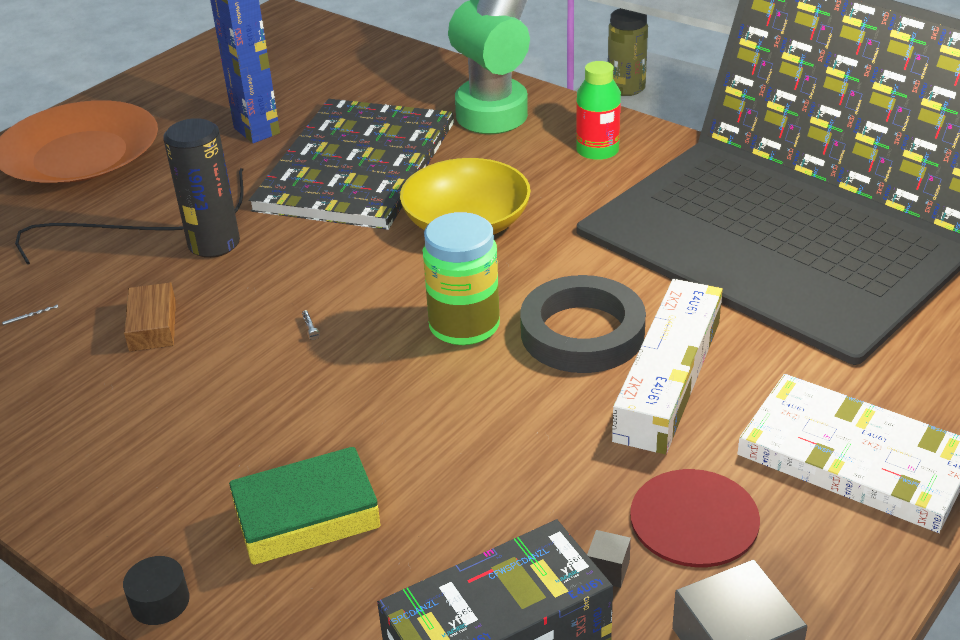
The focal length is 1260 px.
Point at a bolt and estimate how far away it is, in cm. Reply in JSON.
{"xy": [311, 329], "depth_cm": 115.4}
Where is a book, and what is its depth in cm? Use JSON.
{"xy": [352, 163], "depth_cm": 137.6}
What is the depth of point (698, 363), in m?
1.085
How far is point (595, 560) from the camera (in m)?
0.909
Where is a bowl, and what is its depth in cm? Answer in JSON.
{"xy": [466, 192], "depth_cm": 133.2}
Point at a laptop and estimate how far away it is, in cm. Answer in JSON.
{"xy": [813, 174], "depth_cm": 130.4}
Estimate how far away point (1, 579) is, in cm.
180.5
